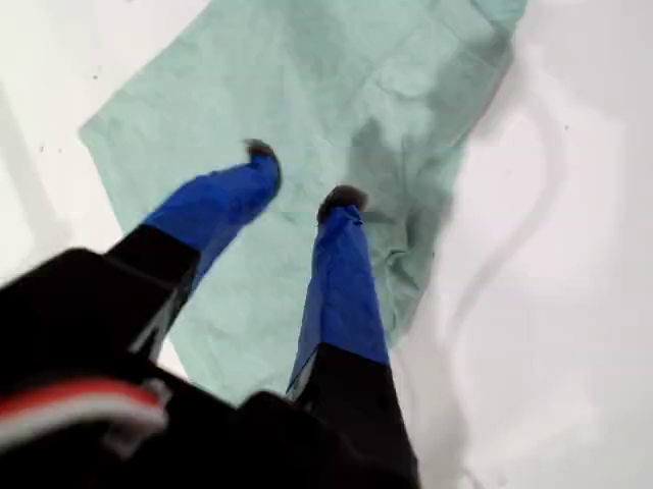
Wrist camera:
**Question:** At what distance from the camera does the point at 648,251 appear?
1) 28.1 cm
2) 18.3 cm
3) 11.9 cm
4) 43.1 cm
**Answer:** 1

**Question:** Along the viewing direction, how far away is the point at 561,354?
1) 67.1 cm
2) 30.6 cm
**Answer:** 2

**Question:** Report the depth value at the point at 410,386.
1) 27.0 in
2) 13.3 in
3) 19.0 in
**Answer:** 2

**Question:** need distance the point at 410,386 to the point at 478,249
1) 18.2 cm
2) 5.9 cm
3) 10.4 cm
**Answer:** 3

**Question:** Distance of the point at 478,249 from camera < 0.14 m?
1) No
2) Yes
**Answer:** 1

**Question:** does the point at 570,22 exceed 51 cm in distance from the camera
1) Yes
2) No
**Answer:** 2

